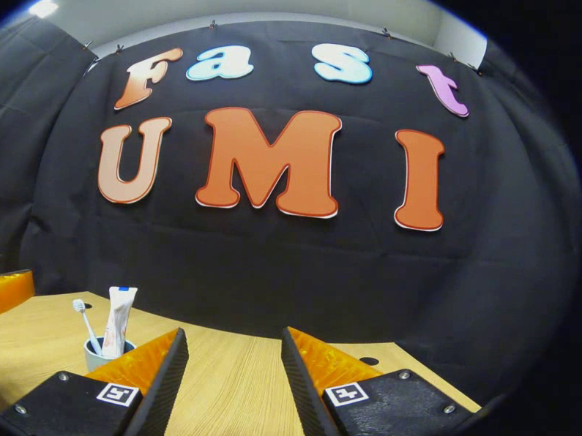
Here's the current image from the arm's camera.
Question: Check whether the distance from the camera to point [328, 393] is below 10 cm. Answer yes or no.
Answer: Yes.

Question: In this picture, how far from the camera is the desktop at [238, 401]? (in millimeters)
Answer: About 247 mm from the camera.

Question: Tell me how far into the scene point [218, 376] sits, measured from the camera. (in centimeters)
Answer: Approximately 32.2 cm.

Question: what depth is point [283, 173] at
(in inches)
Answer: 20.2 in.

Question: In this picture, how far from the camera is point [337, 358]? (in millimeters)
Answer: It's 101 mm away.

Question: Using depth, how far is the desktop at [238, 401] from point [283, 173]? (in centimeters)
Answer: 50.6 cm

